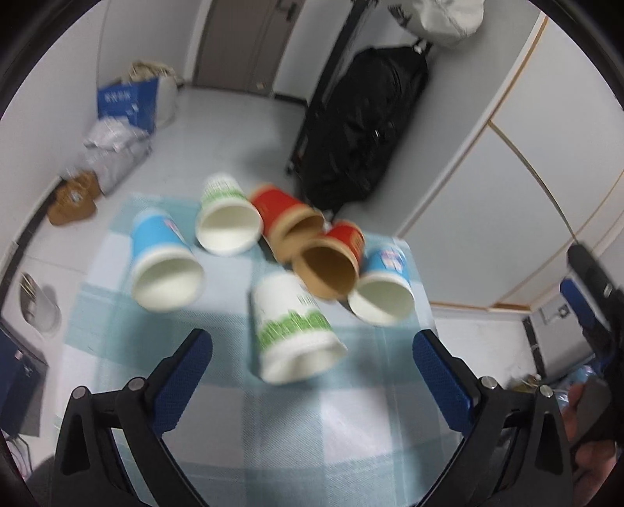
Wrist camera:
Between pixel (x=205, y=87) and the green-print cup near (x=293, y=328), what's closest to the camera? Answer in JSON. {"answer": "green-print cup near (x=293, y=328)"}
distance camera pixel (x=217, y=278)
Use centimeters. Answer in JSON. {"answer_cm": 23.6}
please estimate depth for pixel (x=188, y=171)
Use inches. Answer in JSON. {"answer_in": 36.4}
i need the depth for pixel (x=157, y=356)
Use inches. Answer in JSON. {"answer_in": 6.6}
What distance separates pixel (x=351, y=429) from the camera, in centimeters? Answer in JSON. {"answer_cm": 18.4}
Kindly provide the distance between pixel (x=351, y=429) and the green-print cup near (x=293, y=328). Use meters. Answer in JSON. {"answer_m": 0.120}
